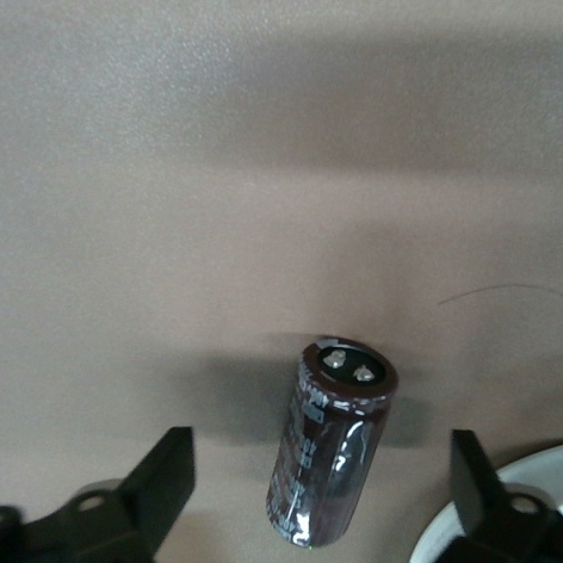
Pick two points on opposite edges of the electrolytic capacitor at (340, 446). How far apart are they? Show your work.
Real size ≈ 2.9 cm
Edge pixels: (283, 432), (374, 455)
Apparent size = √((374 - 283)² + (455 - 432)²) = 94 px
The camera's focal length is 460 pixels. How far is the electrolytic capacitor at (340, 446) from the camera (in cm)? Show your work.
Depth = focal length · real size / apparent size = 460 · 2.9 / 94 = 14.2 cm
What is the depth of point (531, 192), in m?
0.13
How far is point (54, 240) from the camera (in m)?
0.14
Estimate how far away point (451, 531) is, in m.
0.17
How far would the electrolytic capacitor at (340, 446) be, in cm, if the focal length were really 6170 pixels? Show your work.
Depth = focal length · real size / apparent size = 6170 · 2.9 / 94 = 190.4 cm
